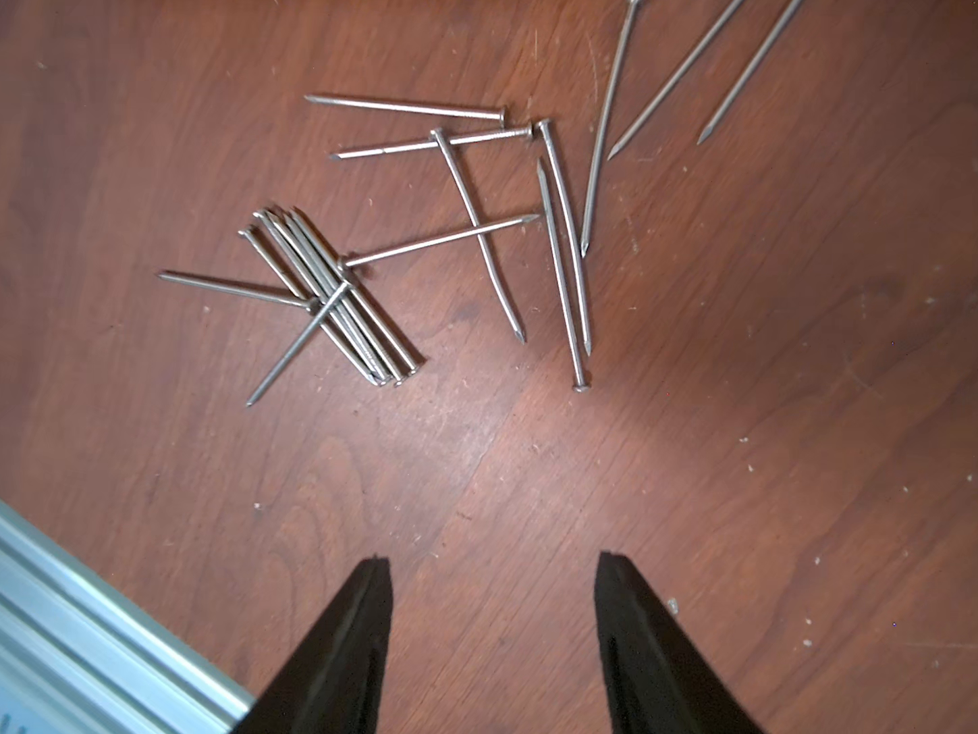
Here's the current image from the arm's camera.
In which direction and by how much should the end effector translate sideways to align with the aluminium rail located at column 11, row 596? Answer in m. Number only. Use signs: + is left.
+0.250

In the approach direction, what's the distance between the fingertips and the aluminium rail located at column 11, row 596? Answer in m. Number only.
0.086

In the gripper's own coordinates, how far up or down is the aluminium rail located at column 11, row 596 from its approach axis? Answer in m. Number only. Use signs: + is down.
+0.133

